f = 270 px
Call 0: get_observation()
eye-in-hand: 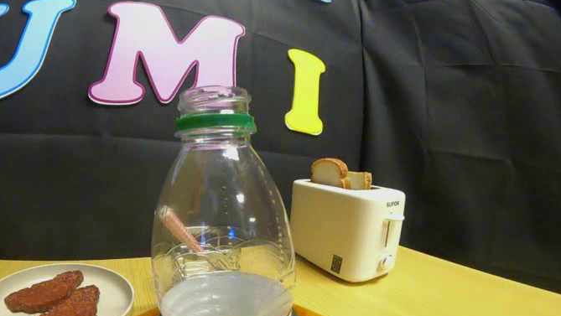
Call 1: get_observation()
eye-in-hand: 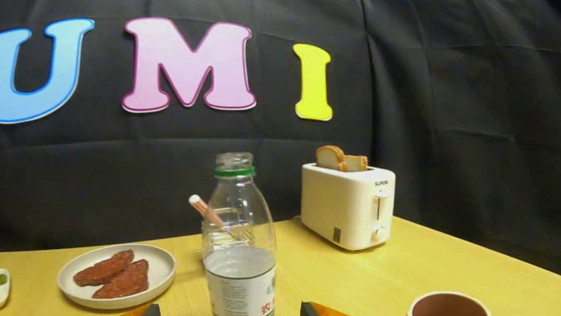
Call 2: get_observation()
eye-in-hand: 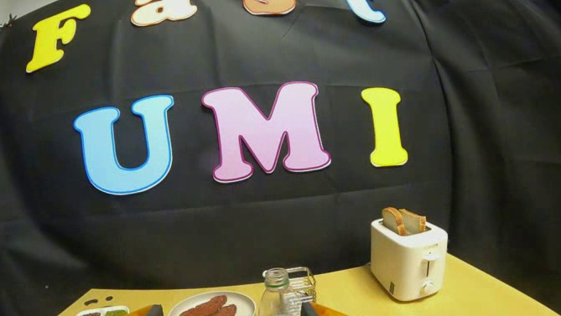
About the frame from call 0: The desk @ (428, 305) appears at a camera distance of 30 centimeters.
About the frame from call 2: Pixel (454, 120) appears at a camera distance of 93 centimeters.
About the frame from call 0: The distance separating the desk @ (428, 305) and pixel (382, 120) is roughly 82 centimeters.
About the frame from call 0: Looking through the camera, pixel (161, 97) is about 49 centimeters away.
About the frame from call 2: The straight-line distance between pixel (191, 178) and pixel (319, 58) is 59 centimeters.
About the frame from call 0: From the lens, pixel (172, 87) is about 51 centimeters away.
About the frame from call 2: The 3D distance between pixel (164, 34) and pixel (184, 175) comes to 53 centimeters.
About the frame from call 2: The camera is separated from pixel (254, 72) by 78 centimeters.
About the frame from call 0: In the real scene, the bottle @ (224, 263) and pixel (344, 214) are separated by 34 centimeters, point to point.
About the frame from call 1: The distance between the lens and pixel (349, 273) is 39 centimeters.
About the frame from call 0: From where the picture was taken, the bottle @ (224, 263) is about 9 centimeters away.
